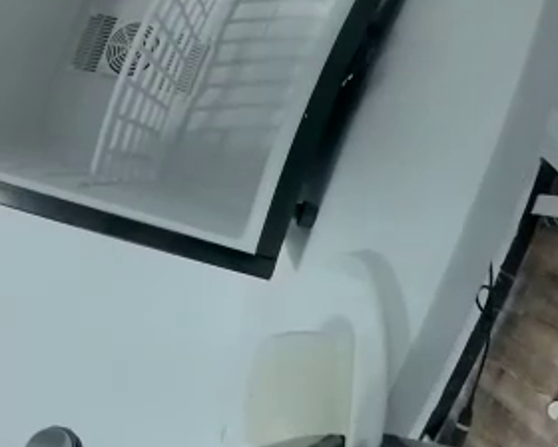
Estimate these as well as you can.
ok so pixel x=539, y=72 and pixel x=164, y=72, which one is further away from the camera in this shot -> pixel x=164, y=72
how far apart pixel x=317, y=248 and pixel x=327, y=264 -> about 43 mm
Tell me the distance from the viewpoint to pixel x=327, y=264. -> about 223 mm
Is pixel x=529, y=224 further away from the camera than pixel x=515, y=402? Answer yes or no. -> yes
